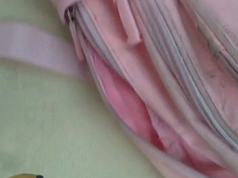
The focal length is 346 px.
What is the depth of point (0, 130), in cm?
21.1
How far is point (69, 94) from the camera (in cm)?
23.7
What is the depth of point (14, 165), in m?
0.21
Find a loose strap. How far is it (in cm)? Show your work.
Location: (10, 39)
Edges: (18, 62), (28, 24)
Span in the image = √((28 − 18)² + (62 − 24)²) = 39 px
True span ≈ 2.7 cm
Depth = focal length × true span / span in the image = 346 × 2.7 / 39 = 24.0 cm
